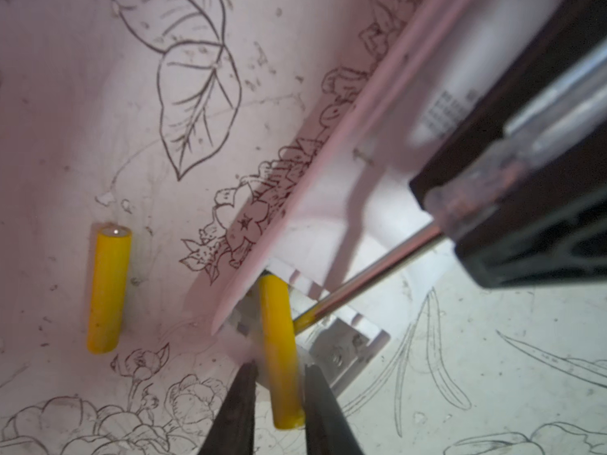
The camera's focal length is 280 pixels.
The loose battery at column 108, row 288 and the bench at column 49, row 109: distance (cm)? ~5.6 cm
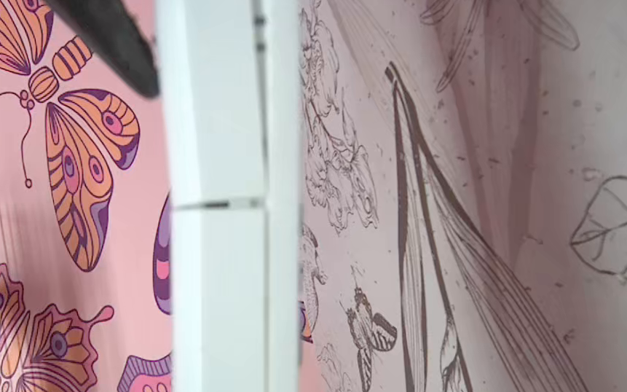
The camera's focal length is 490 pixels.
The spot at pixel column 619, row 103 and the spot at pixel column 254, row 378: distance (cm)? ~13.5 cm
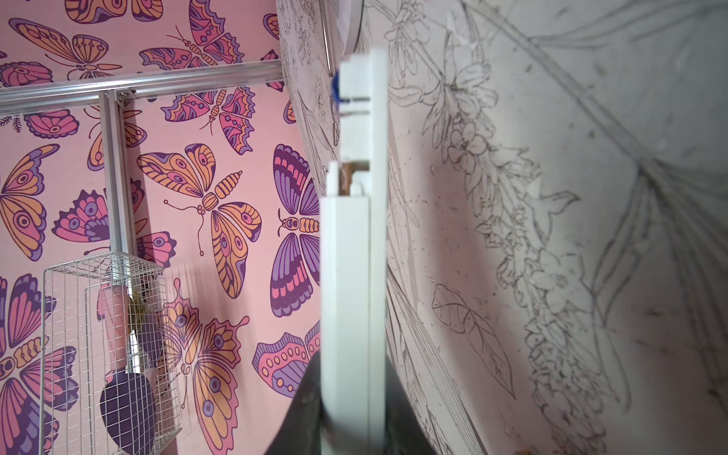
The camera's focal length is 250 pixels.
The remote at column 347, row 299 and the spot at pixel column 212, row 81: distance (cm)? ~76.2 cm
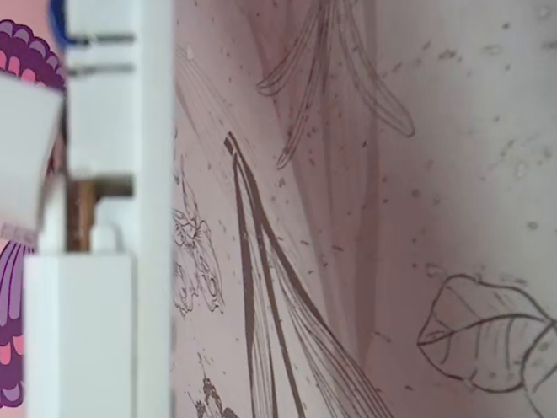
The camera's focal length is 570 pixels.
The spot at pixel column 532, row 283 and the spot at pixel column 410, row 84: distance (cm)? ~5.7 cm
